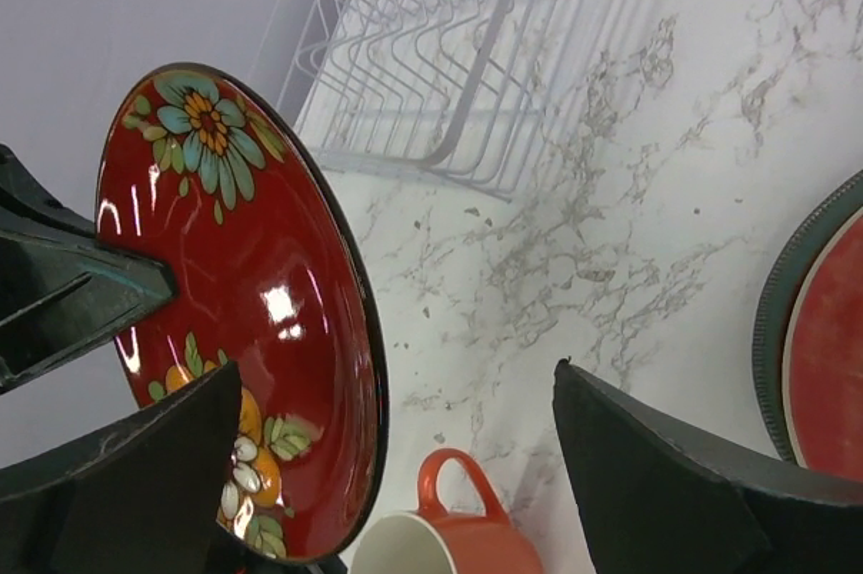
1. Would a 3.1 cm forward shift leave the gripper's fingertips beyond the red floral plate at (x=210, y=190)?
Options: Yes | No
No
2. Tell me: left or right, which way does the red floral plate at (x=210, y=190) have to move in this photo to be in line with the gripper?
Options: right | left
right
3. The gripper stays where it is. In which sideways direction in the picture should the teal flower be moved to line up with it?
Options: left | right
right
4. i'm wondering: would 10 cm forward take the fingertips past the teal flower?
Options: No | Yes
Yes
